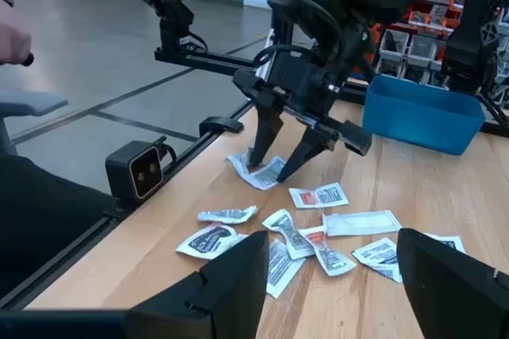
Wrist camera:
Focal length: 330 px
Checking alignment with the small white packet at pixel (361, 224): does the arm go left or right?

right

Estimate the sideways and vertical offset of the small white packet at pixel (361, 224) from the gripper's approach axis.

2.0 inches right and 4.3 inches down

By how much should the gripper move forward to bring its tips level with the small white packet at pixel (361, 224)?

roughly 8.6 inches

